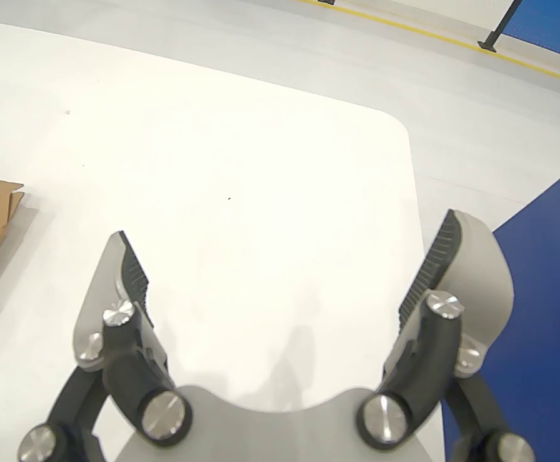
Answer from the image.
| pixel [367, 50] compared to pixel [537, 165], nearer | pixel [537, 165] |
| pixel [520, 43] distance from viewpoint | 7.7 ft |
| pixel [337, 285] depth estimate | 1.0 ft |
| depth reading for pixel [278, 12] | 7.2 ft |
| pixel [522, 163] z-depth | 5.4 ft |
| depth of pixel [240, 64] | 5.6 ft |
